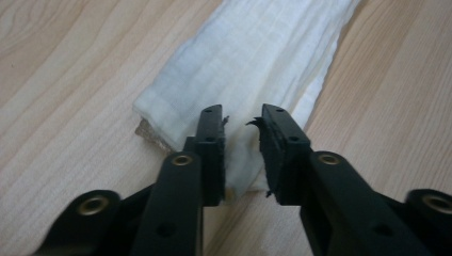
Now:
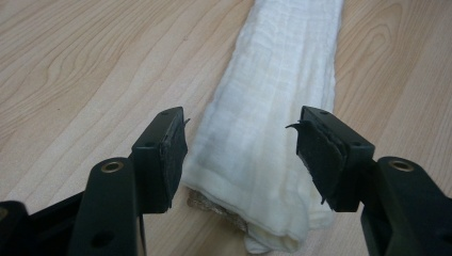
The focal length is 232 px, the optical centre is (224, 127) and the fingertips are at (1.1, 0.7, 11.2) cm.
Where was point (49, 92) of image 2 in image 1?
[1, 46]
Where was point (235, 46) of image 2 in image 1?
out of view
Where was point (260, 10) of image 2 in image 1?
out of view
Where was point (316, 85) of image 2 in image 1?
[308, 42]
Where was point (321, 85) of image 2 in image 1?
[314, 43]
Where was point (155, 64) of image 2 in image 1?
[125, 15]
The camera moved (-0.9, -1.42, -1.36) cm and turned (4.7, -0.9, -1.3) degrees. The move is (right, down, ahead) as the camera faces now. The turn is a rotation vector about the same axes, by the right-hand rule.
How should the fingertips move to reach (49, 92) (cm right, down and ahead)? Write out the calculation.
Same point in image 1: (1, 46)
Lens distortion: small
Corrected for the turn = (1, 46) rotated by (-4.7, 0.9, 1.3) degrees = (15, 63)
Parallax in x = 15 - 49 = -34 px
Pixels from centre = 15 - 224 = -209 px
Depth = (focal length · move right - pixels from centre · move ahead) / parallax = (232 · (-0.9) - (-209) · (-1.36)) / (-34) = (-208.8 - 284.24) / (-34) = -493.04 / (-34) = 14.5 cm
Right of the camera ≈ -11.1 cm
Down from the camera ≈ -2.2 cm
Offset = (right, down, depth) - fingertips = (-11.1, -2.2, 14.5) - (1.1, 0.7, 11.2) = (-12.2, -2.9, 3.3) cm
Between the fingers? no
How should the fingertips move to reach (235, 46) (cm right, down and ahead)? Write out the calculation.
Same point in image 1: out of view, so can't triangulate
Depth by eye ≈ 17.3 cm
Right of the camera = (x - centre x) · depth / focal length = (235 - 224) · 17.3 / 232 = 0.8 cm
Down from the camera = (y - centre y) · depth / focal length = (46 - 127) · 17.3 / 232 = -6.0 cm
Offset = (right, down, depth) - fingertips = (0.8, -6.0, 17.3) - (1.1, 0.7, 11.2) = (-0.3, -6.7, 6.1) cm
Between the fingers? no
